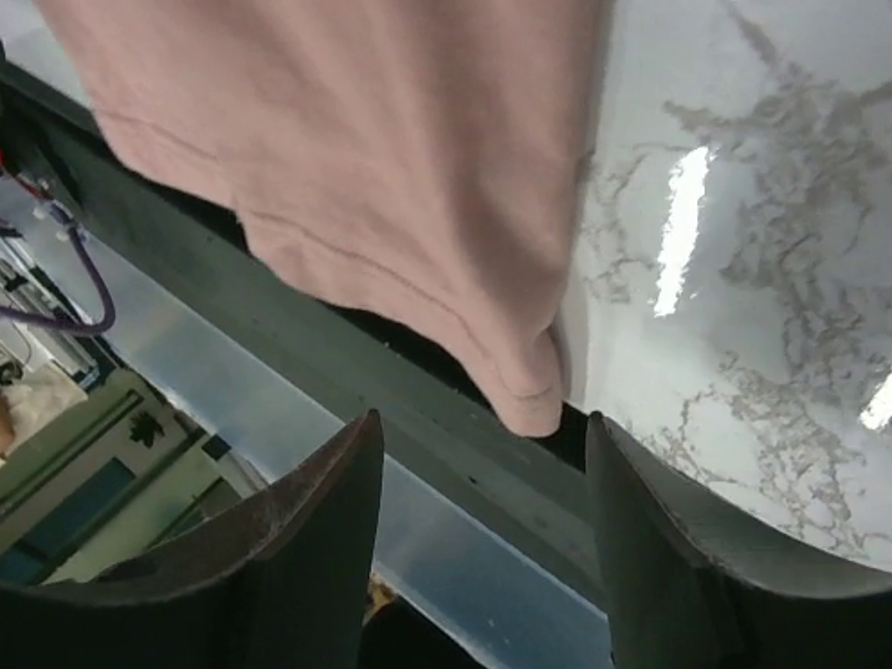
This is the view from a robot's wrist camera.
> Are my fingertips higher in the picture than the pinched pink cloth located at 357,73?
No.
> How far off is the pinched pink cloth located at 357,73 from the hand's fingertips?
8.7 centimeters.
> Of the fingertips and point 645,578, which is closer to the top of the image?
The fingertips.
